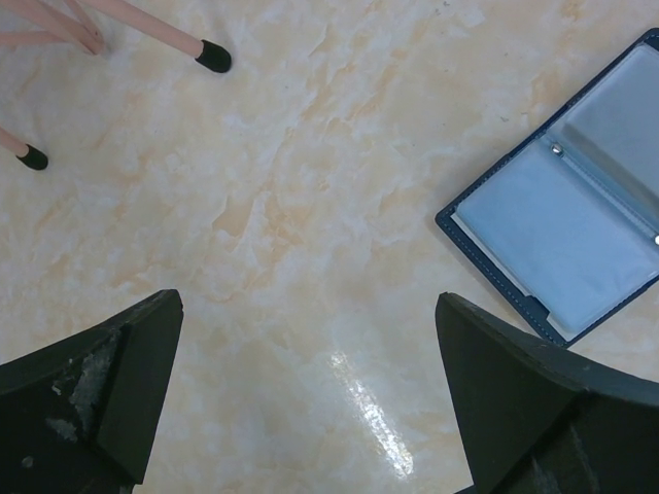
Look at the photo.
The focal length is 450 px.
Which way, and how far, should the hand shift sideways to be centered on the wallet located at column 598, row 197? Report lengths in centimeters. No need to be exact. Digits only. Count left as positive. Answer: -16
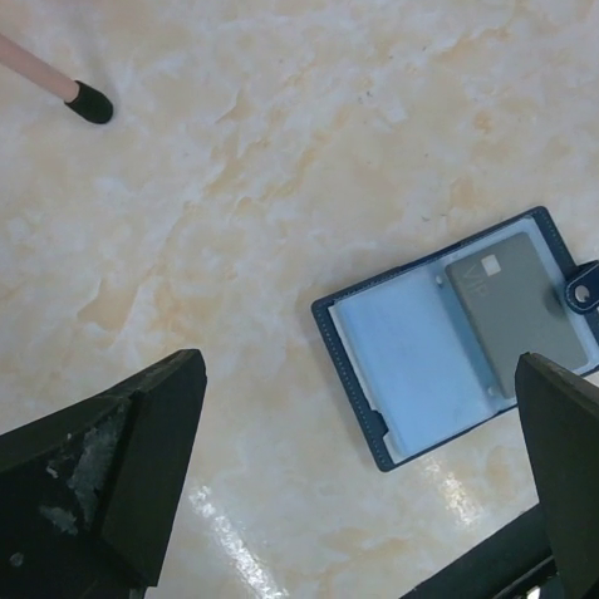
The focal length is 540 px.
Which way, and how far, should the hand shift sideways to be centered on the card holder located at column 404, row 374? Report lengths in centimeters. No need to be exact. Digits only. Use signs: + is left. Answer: -3
